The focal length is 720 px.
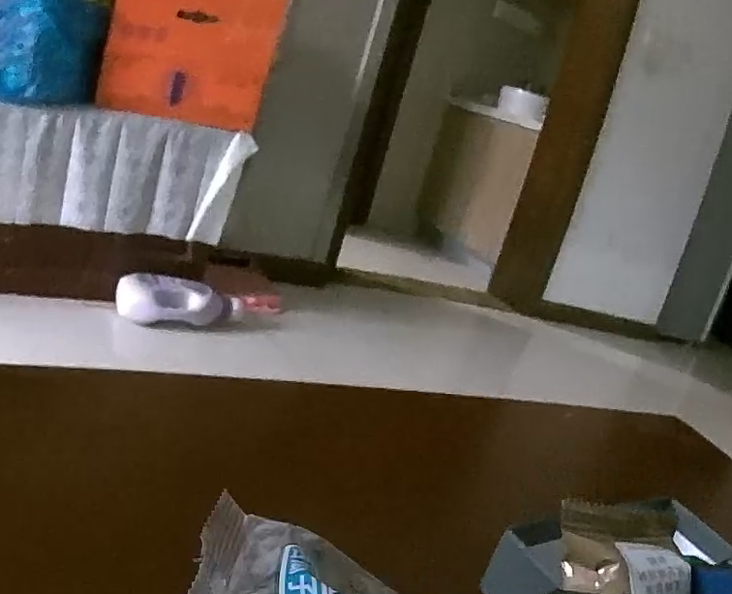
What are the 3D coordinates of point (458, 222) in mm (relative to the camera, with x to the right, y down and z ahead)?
(547, -447, 4290)

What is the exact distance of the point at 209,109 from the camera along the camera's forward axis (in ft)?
6.432

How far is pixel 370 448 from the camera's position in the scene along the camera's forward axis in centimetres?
54.9

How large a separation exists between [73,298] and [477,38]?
10.904 ft

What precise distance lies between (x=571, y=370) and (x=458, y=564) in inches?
101.92

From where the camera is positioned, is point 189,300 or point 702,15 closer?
point 189,300

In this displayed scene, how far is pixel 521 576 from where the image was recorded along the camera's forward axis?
0.364m

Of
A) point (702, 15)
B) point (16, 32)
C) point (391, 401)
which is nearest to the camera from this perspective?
point (391, 401)

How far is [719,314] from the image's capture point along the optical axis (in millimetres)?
5051

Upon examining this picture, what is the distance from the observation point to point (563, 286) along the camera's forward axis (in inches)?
143.43

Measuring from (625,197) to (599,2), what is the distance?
1021mm

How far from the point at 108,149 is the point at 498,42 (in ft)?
10.754

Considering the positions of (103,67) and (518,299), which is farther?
(518,299)

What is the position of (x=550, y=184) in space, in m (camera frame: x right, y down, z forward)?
(0.901, -0.573, 3.474)

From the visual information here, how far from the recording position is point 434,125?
451.3 centimetres

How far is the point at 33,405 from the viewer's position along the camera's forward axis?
0.465m

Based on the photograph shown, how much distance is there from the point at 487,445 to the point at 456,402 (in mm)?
77

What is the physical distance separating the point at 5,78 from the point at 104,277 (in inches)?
25.54

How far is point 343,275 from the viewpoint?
3081 mm

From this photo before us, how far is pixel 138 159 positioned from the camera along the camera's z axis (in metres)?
1.907

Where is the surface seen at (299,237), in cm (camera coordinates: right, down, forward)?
(-24.6, -22.7, 274.1)

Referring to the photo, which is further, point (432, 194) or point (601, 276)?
point (432, 194)

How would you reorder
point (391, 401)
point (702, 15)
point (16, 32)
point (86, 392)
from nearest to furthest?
point (86, 392) → point (391, 401) → point (16, 32) → point (702, 15)
